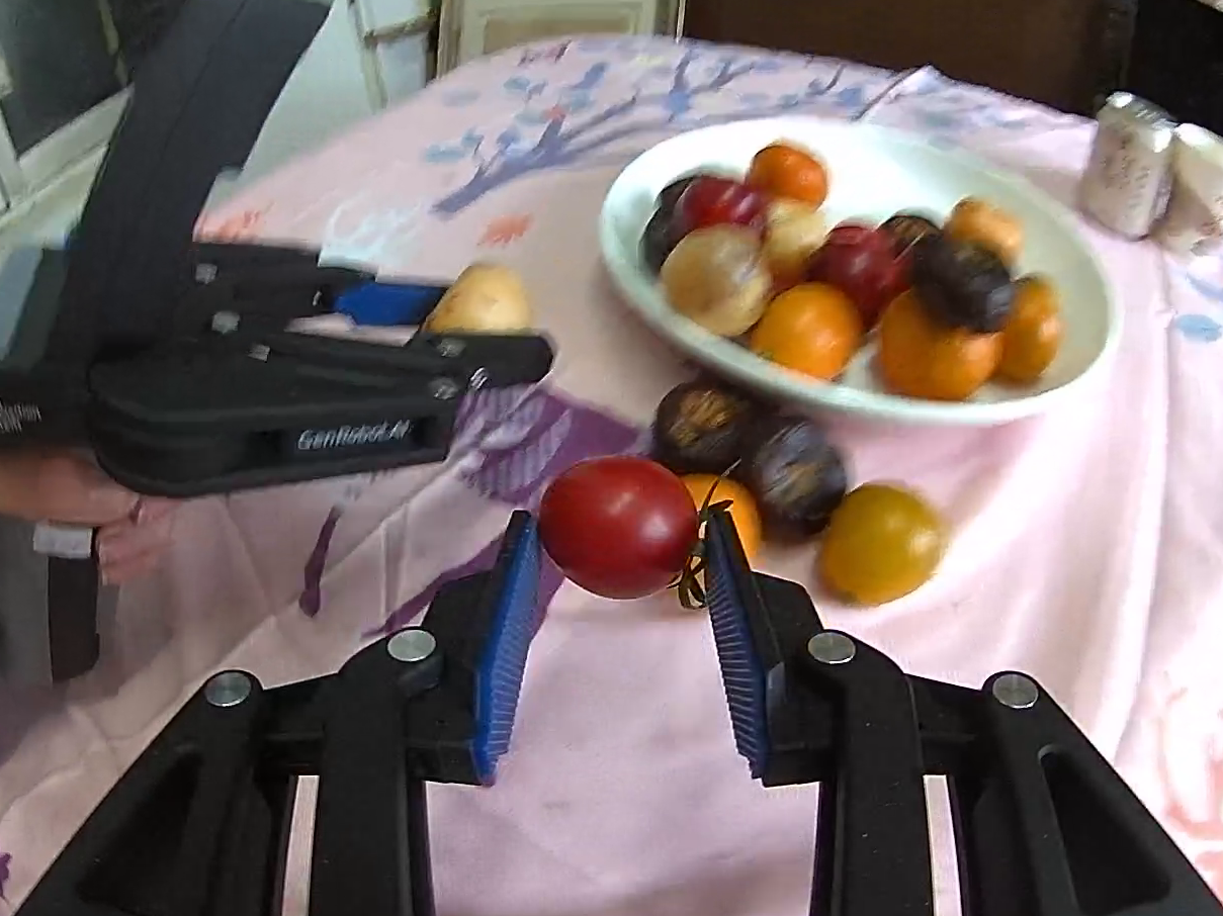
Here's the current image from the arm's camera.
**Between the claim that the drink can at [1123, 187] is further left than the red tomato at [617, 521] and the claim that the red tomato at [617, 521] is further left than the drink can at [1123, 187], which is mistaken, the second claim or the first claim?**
The first claim

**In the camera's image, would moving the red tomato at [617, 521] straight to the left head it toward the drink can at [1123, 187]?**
No

